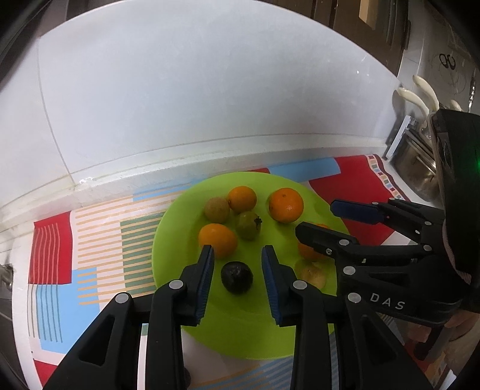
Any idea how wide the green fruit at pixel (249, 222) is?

Best guess: 2.5 cm.

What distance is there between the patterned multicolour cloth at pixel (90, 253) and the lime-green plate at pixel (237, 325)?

Approximately 17.7 cm.

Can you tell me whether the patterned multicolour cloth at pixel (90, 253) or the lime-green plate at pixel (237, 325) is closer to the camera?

The lime-green plate is closer to the camera.

